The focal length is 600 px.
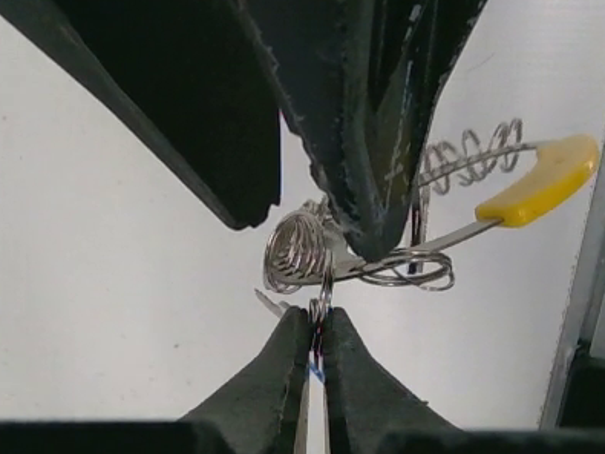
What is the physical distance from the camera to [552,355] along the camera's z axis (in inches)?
14.64

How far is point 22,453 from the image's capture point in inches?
1.32

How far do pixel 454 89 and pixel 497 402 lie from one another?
0.211 meters

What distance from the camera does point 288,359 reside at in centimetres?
10.2

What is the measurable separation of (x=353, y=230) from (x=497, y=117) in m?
0.258

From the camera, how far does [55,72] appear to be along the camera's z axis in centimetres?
40.8

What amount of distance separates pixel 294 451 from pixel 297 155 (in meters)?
0.305

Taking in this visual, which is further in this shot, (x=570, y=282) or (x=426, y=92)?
(x=570, y=282)

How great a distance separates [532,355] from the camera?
14.81 inches

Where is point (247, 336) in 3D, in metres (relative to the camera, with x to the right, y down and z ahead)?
(-0.041, 0.081, 0.445)

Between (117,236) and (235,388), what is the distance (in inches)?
14.91

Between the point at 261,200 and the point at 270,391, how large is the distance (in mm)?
43

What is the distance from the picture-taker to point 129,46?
3.25 inches

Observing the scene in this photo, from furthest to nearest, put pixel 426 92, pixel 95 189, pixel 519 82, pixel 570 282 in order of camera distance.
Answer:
pixel 95 189 > pixel 570 282 > pixel 519 82 > pixel 426 92

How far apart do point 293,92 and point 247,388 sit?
4.5cm

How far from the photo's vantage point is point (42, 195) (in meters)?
0.455

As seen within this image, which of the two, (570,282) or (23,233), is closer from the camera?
(570,282)

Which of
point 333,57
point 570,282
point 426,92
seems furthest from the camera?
point 570,282

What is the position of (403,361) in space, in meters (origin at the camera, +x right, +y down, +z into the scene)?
(0.069, 0.092, 0.409)

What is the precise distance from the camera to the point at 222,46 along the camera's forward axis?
0.326 ft

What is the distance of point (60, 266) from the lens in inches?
18.78

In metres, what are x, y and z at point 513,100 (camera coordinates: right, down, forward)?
(0.114, -0.068, 0.321)

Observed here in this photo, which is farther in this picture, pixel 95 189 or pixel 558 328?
pixel 95 189
